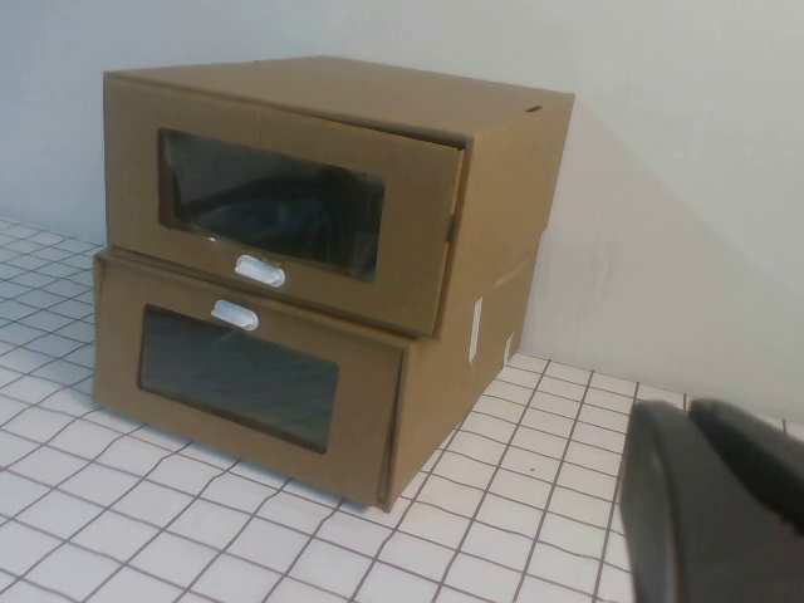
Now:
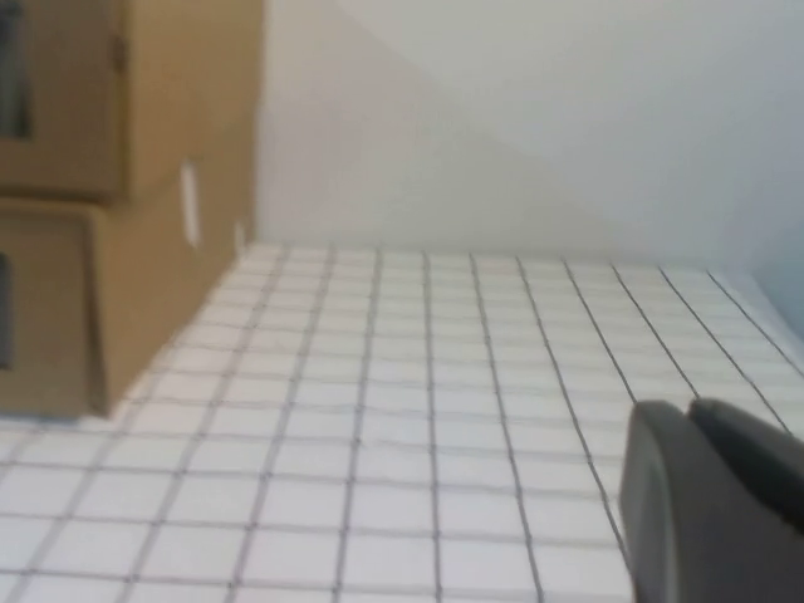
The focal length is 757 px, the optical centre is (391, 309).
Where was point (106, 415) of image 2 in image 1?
[387, 509]
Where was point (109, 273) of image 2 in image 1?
[412, 397]
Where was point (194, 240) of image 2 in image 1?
[472, 358]
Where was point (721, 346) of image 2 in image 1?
out of view
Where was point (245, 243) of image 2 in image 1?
[512, 353]
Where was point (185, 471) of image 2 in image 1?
[444, 584]
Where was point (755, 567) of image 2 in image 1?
on the gripper
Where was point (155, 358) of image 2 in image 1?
[426, 460]
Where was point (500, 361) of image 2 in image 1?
hidden
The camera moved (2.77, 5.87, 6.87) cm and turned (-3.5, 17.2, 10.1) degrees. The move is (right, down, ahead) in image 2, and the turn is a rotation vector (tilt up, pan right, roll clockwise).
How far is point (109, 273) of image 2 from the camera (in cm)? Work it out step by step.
In image 1: (412, 397)
Lens distortion: small
With the camera's turn undone = (412, 397) rotated by (3.5, -17.2, -10.1) degrees = (193, 368)
Shift in y = 368 - 273 = 95 px
Pixels from centre = 368 - 309 = 59 px
Depth = (focal length * move down - pixels from centre * move ahead) / shift = (757 * 5.87 - 59 * 6.87) / 95 = (4443.59 - 405.33) / 95 = 4038.26 / 95 = 42.5 cm
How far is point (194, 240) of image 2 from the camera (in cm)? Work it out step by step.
In image 1: (472, 358)
Lens distortion: small
With the camera's turn undone = (472, 358) rotated by (3.5, -17.2, -10.1) degrees = (247, 317)
Shift in y = 317 - 240 = 77 px
Pixels from centre = 317 - 309 = 8 px
Depth = (focal length * move down - pixels from centre * move ahead) / shift = (757 * 5.87 - 8 * 6.87) / 77 = (4443.59 - 54.96) / 77 = 4388.63 / 77 = 57.0 cm
